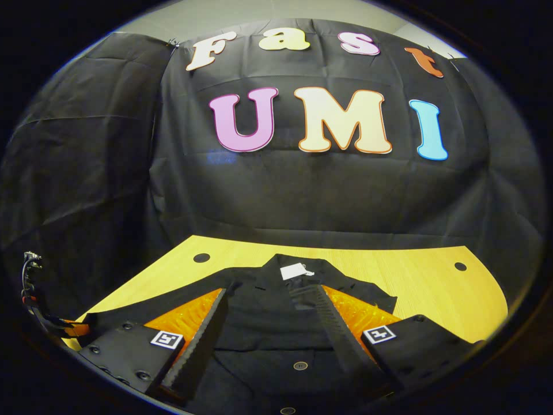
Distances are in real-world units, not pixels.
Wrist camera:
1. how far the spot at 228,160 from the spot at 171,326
About 77 centimeters, straight-line.
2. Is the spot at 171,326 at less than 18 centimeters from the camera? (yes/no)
yes
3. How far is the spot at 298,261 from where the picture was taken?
Looks like 49 centimeters.
